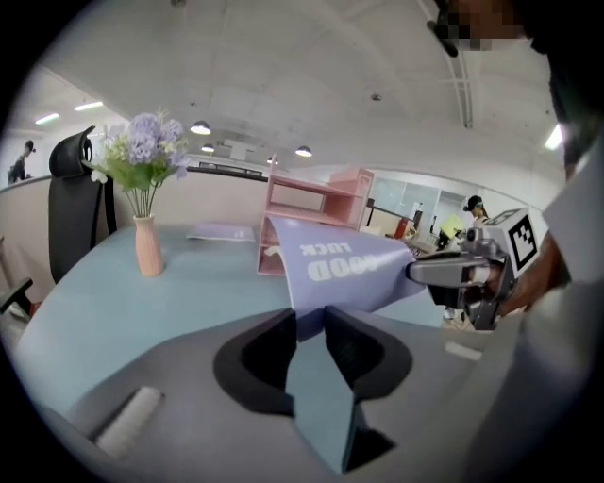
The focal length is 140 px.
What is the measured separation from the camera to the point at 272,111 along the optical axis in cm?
344.2

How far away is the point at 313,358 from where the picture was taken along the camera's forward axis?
0.175 m

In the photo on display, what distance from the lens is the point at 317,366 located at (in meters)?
0.163

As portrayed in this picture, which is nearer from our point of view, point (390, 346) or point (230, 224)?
point (390, 346)

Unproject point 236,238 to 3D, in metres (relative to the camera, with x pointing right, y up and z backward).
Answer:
(-0.263, 0.003, -0.521)

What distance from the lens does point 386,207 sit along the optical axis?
191.99 inches

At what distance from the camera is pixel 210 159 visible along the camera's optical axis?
5154 mm

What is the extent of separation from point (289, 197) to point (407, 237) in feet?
6.328

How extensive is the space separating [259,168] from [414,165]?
6207mm

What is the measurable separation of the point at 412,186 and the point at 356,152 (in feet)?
7.882

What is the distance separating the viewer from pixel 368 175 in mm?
369

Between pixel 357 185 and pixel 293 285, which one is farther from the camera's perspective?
pixel 357 185

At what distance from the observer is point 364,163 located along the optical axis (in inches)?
147.10

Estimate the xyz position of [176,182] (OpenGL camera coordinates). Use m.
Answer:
(-0.544, 0.243, -0.464)

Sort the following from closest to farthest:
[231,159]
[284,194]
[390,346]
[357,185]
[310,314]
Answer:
[390,346] → [310,314] → [357,185] → [284,194] → [231,159]

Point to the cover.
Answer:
(345,270)

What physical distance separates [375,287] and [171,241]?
0.578 meters

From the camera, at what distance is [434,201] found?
3.688 m
